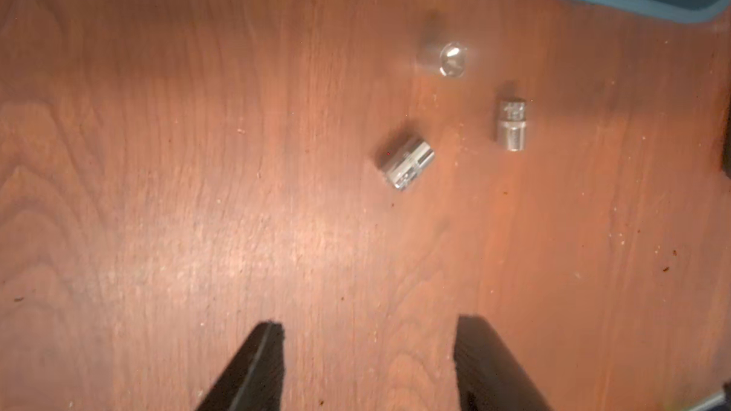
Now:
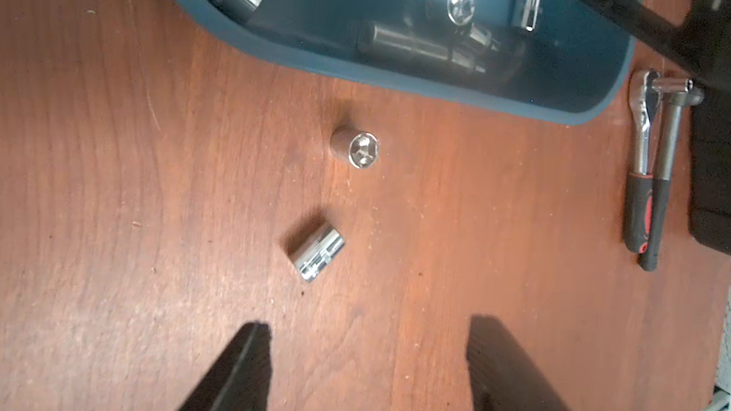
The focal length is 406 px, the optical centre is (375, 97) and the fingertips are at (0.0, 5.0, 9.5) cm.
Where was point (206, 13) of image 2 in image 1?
out of view
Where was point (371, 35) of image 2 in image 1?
out of view
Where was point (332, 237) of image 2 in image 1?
[422, 149]
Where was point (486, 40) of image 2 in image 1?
out of view
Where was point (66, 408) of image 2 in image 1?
[193, 294]
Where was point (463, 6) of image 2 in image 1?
out of view
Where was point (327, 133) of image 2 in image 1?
[413, 47]
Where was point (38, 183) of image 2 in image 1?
[155, 91]
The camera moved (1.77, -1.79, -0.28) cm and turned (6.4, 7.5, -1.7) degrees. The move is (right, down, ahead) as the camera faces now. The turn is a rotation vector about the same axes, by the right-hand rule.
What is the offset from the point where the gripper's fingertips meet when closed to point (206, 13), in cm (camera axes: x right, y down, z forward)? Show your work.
Match in image 1: out of view, so can't triangulate
Depth by eye ≈ 11.3 cm
Right of the camera = (x − centre x) × depth ÷ focal length = (206 − 375) × 11.3 ÷ 406 = -4.7 cm
Down from the camera = (y − centre y) × depth ÷ focal length = (13 − 97) × 11.3 ÷ 406 = -2.3 cm
Offset = (right, down, depth) − fingertips = (-4.7, -2.3, 11.3) − (0.0, 5.0, 9.5) = (-4.7, -7.3, 1.8) cm
Between the fingers? no
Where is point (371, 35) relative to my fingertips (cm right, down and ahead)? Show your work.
Match in image 1: out of view, so can't triangulate
Depth by eye ≈ 20.1 cm
Right of the camera ≈ -0.2 cm
Down from the camera ≈ -2.9 cm
Offset = (right, down, depth) − fingertips = (-0.2, -2.9, 20.1) − (0.0, 5.0, 9.5) = (-0.2, -7.9, 10.6) cm
Between the fingers? no
